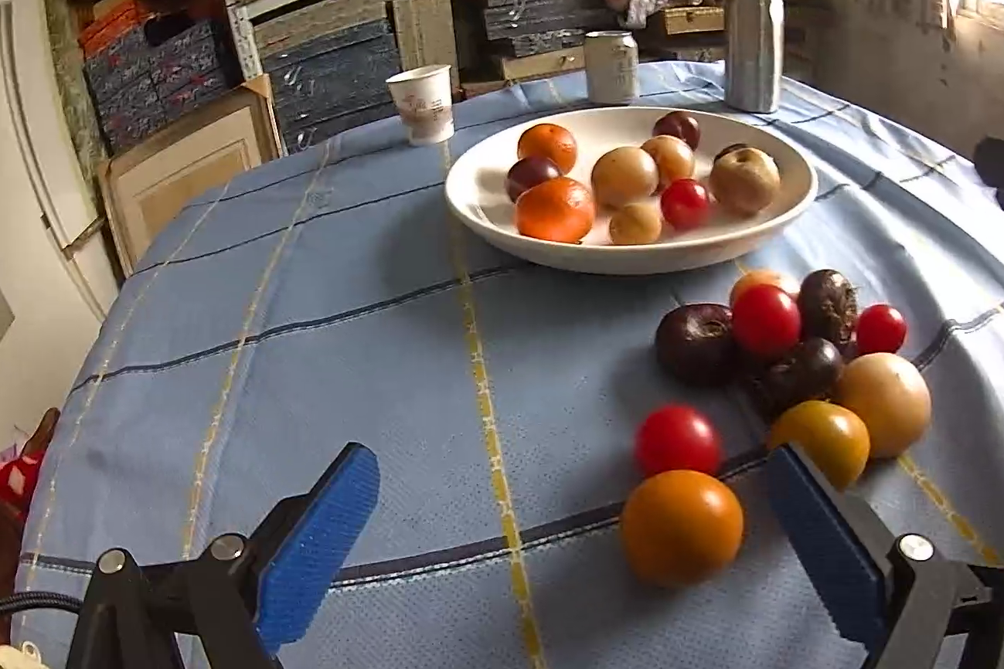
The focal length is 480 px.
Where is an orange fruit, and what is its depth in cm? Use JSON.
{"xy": [559, 209], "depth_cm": 24.9}
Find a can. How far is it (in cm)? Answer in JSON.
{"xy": [610, 52], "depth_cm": 48.7}
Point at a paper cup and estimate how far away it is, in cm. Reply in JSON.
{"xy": [421, 90], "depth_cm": 44.9}
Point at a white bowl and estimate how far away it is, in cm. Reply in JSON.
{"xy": [477, 195], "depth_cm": 32.5}
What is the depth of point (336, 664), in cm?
11.5
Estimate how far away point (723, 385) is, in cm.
19.6
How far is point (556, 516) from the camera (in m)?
0.160
